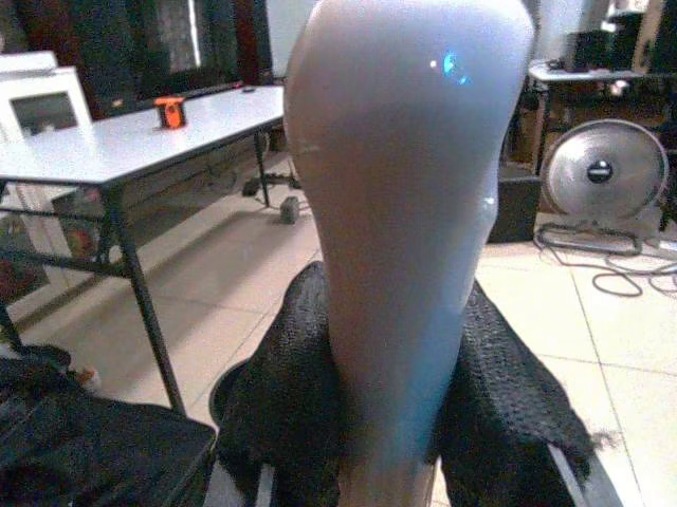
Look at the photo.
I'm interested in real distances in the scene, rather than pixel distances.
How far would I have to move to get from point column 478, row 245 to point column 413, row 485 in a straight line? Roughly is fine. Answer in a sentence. A straight line from point column 478, row 245 to point column 413, row 485 would be 4cm long.
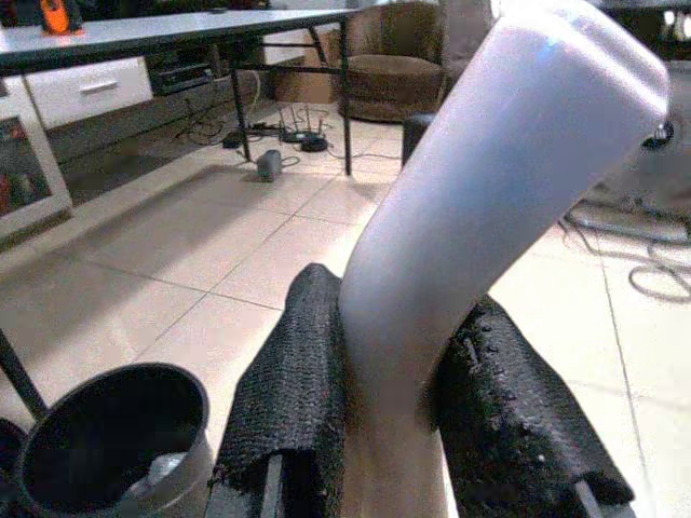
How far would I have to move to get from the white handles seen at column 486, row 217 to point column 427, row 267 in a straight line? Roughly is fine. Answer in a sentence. A straight line from the white handles seen at column 486, row 217 to point column 427, row 267 would be 1cm long.
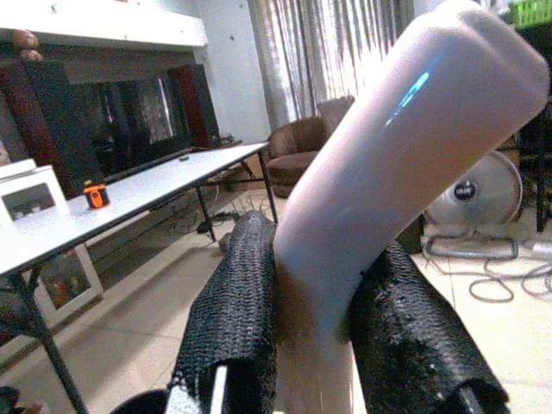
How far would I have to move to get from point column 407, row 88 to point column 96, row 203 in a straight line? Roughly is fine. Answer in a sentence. A straight line from point column 407, row 88 to point column 96, row 203 would be 136cm long.
